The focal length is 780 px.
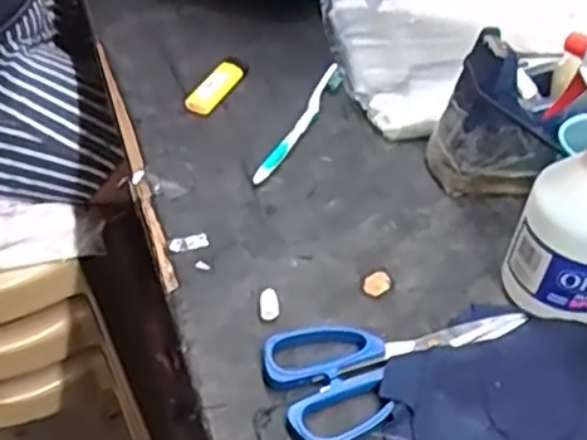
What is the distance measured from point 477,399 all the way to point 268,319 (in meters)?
0.141

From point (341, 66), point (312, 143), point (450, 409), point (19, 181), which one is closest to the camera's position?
point (450, 409)

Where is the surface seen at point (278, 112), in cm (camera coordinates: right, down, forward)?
(-1.3, -9.3, 67.7)

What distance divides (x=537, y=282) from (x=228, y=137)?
0.279m

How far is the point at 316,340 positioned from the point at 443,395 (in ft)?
0.285

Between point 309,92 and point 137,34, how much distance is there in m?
0.188

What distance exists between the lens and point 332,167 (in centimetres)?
63.7

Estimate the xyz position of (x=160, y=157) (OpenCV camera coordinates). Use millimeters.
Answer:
(-108, -50, 631)

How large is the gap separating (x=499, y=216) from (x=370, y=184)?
0.105 meters

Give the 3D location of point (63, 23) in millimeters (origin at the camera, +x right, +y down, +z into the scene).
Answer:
(-296, -253, 1002)

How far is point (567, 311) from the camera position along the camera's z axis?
52.2 centimetres

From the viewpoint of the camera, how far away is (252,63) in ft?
2.370

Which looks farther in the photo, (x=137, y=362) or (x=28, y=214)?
(x=137, y=362)

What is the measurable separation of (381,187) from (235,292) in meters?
0.163

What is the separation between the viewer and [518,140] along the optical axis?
23.26 inches

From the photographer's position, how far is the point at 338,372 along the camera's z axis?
1.576 feet

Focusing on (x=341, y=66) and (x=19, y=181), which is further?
(x=19, y=181)

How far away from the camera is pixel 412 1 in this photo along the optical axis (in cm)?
81.9

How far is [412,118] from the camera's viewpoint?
0.657 metres

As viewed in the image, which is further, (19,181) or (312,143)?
(19,181)

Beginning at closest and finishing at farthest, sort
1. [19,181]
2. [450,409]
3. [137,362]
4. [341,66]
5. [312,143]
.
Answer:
[450,409] < [312,143] < [341,66] < [19,181] < [137,362]

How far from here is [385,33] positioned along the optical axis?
30.84 inches

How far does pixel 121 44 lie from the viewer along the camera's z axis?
741mm
